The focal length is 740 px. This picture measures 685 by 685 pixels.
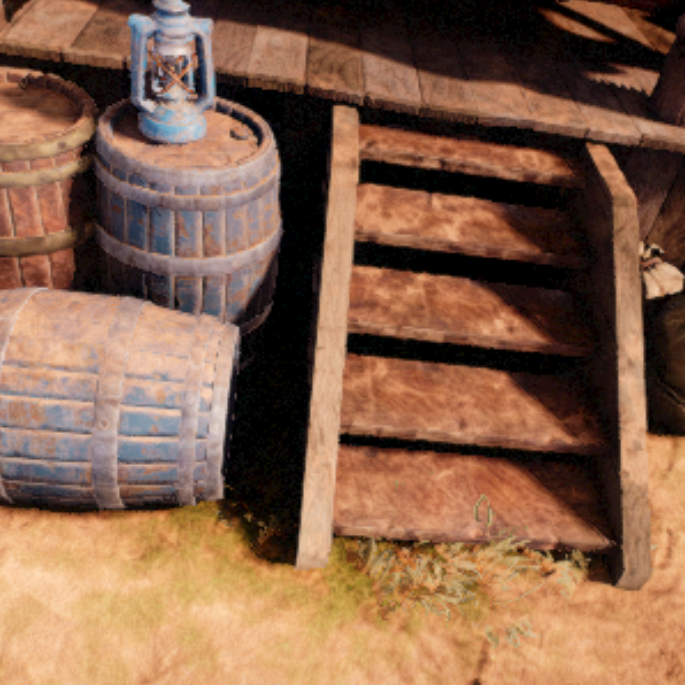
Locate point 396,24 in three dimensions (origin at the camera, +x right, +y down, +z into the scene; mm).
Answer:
(294, -1665, 3906)

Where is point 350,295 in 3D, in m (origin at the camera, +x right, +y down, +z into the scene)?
(0.04, -0.18, 2.95)

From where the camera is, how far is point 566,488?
9.05ft

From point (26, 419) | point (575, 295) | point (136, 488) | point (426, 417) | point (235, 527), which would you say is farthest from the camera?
point (575, 295)

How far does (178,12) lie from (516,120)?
1540 mm

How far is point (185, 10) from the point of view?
2383 mm

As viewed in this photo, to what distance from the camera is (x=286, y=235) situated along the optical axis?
12.2ft

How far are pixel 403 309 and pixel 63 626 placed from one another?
163 cm

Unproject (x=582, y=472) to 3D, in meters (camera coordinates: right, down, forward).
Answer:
(0.95, 0.51, 2.83)

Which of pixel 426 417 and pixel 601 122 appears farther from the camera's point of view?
pixel 601 122

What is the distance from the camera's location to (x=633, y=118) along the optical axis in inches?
134

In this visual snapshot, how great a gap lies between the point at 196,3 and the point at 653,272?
8.34 feet

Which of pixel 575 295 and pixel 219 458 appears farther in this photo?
pixel 575 295

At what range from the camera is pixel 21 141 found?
242 cm

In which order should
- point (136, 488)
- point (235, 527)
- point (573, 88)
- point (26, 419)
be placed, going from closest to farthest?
point (26, 419) → point (136, 488) → point (235, 527) → point (573, 88)

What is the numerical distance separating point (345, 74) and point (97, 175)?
1266 mm

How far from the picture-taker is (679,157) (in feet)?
11.3

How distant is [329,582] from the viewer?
8.01ft

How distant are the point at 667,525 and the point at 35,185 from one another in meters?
2.64

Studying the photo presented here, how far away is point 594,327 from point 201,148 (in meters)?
1.69

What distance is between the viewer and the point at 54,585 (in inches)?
89.3

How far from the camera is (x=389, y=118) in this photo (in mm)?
3612

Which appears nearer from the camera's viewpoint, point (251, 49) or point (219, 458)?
point (219, 458)
